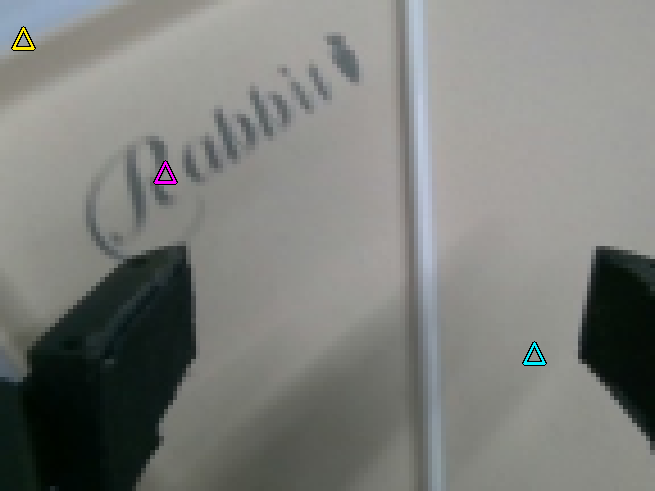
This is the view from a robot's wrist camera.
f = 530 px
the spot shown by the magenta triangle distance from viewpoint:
6.0 inches
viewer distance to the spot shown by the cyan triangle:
5.8 inches
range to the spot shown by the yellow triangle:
6.4 inches
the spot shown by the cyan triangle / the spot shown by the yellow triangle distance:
7.0 inches
